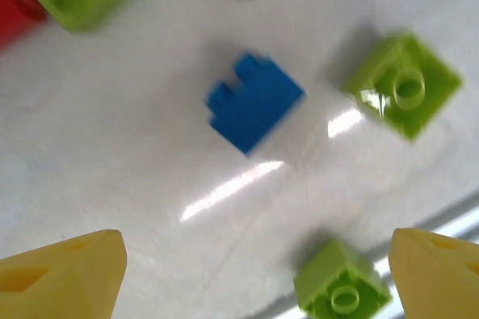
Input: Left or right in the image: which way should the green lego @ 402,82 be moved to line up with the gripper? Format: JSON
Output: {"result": "left"}
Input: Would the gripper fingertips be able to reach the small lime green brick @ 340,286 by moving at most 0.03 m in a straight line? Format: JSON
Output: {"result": false}
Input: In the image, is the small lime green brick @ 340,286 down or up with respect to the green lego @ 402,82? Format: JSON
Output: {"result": "down"}
